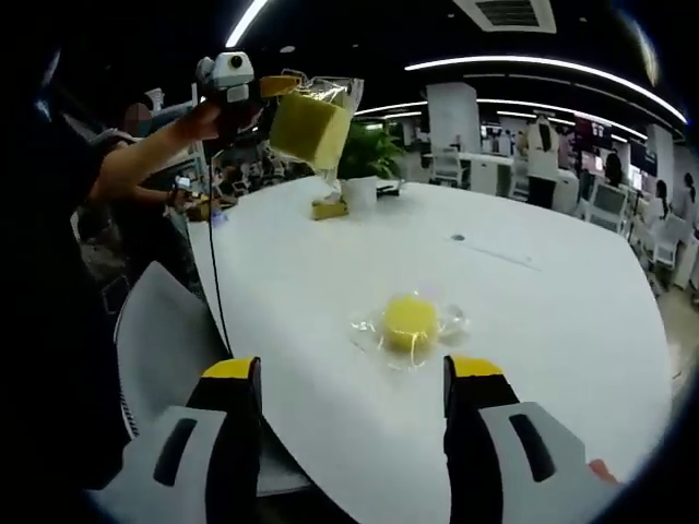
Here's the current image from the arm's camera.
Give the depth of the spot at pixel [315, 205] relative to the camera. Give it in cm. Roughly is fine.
82
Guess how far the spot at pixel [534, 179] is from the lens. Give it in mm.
1828
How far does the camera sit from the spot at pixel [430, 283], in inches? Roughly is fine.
17
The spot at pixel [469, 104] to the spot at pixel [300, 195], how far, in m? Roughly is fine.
5.12
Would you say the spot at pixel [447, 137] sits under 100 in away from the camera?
nope
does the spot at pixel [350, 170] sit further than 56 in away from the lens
nope
